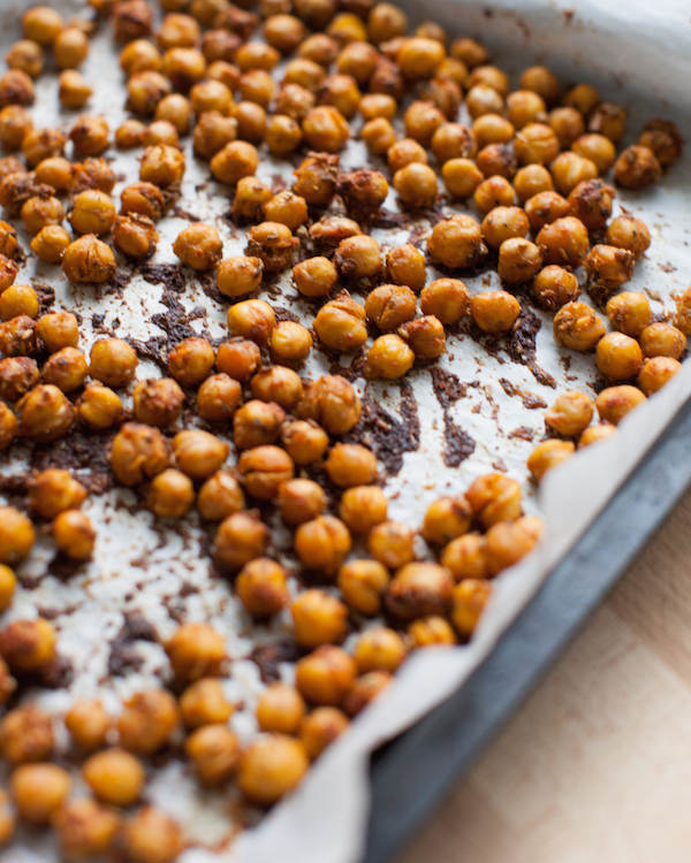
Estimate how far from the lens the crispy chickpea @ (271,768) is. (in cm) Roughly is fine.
16
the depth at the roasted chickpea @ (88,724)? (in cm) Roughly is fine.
17
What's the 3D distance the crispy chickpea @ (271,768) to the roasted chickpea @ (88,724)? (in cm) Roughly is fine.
3
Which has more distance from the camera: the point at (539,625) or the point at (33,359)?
point at (33,359)
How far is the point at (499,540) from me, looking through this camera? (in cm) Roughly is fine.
18
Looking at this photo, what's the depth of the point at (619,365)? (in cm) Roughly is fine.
20
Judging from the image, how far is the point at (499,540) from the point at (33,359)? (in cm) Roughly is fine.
8
